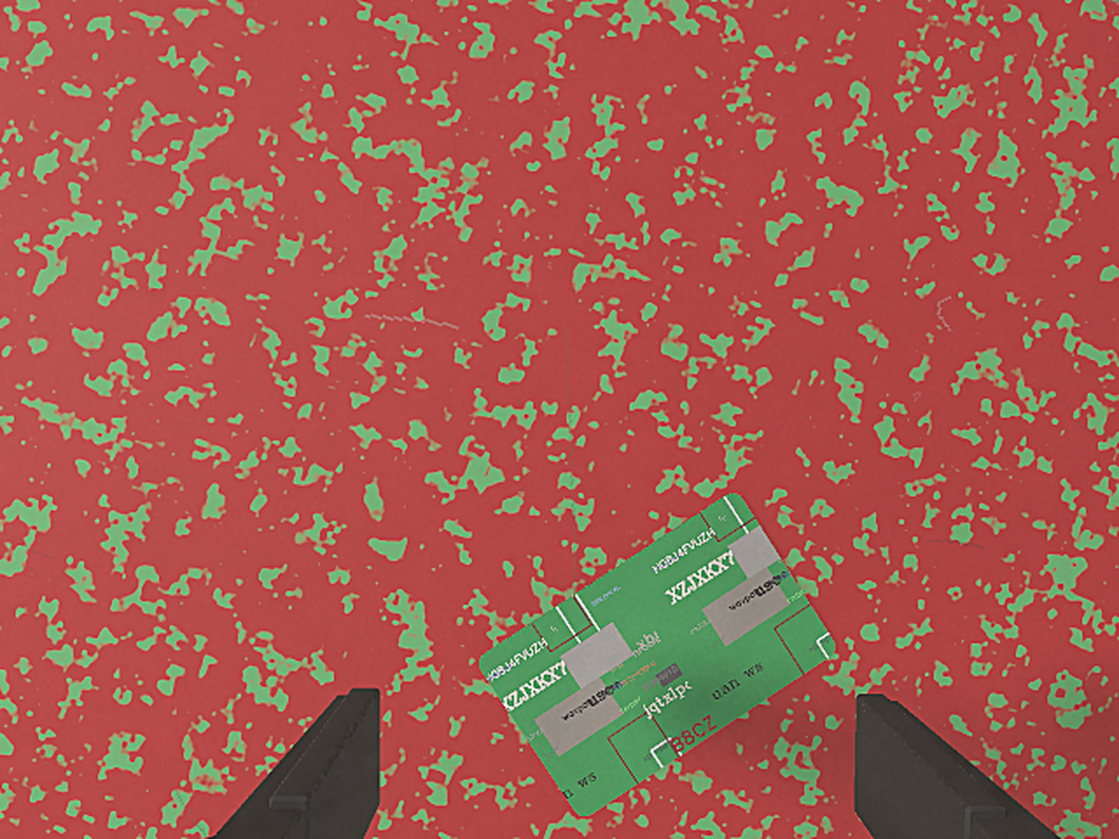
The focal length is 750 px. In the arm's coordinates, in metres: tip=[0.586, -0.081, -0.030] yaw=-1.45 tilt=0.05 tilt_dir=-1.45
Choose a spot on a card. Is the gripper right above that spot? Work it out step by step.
Card: at (658, 654)
Spot straight below the gripper: (590, 642)
Offset right in the picture ≈ 0.019 m
Offset up in the picture ≈ -0.003 m
Picture right, in the arm's axes = (cos(yaw), sin(yaw)) = (cos(-1.45), sin(-1.45)) = (0.121, -0.993)
Picture up, in the arm's axes = (-sin(yaw), cos(yaw)) = (0.993, 0.121)
Move = offset right · picture right + offset up · picture up = 0.019 · (0.121, -0.993) + (-0.003) · (0.993, 0.121) = (-0.001, -0.019) m
New position = tip + move = (0.586, -0.081) + (-0.001, -0.019) = (0.585, -0.100) m
Length of the move = √((-0.001)² + (-0.019)²) = 0.019 m
Lined up (within 0.02 m)? 0.019 < 0.02, so yes
